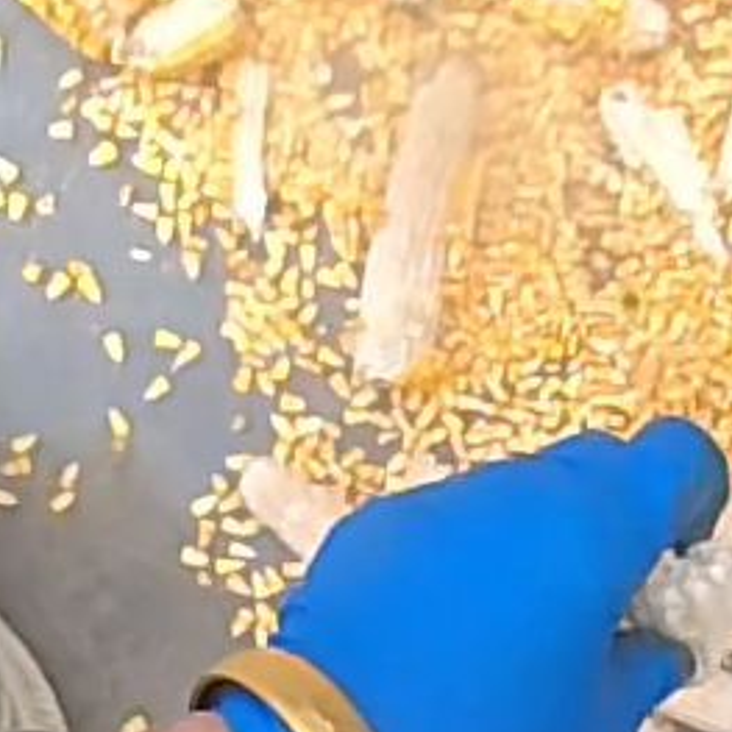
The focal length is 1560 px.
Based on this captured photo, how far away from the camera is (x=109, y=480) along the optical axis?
75.0cm

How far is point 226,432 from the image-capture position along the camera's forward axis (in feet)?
2.44

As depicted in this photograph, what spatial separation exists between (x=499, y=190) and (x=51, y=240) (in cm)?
21.1

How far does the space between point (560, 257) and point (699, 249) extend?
0.06 metres

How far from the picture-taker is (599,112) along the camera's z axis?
724 millimetres

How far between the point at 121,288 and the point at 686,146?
271 mm

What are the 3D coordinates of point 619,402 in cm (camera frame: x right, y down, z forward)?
(11.8, 1.7, 72.3)

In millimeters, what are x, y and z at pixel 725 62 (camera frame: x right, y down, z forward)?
(167, -140, 730)

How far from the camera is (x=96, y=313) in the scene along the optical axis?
29.56 inches

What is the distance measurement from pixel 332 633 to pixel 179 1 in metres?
0.49

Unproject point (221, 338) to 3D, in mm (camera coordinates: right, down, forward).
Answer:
(-68, -13, 745)

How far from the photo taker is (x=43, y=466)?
75.4 centimetres

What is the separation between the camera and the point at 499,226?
28.72 inches

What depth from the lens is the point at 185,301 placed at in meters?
0.75

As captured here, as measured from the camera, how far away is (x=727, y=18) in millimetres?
729

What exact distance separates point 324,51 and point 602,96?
13.1 centimetres

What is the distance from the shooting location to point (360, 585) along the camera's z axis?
0.31 meters

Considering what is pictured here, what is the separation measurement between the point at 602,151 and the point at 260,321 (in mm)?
178
